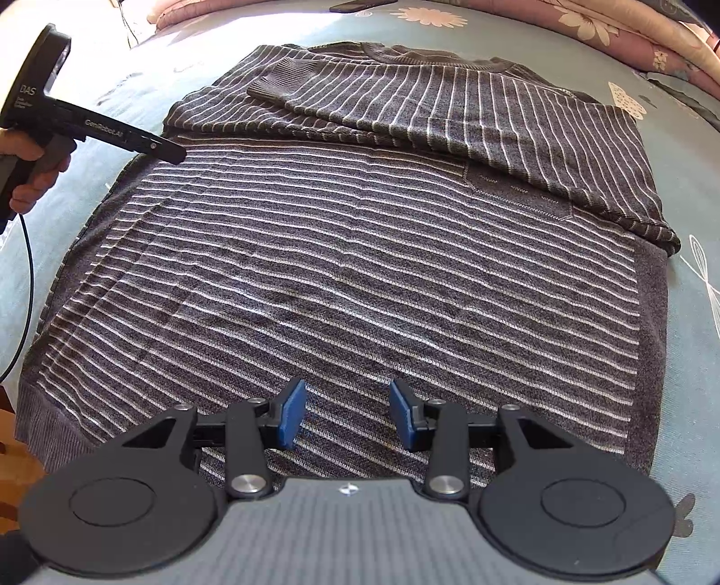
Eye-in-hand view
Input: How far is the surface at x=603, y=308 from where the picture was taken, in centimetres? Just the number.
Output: 17.3
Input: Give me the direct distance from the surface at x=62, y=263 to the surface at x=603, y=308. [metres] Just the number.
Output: 0.460
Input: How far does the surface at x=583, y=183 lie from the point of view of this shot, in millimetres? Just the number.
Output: 215
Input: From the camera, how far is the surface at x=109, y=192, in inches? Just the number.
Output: 10.9
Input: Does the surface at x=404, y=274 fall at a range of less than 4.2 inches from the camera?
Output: no
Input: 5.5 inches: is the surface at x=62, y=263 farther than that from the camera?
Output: yes
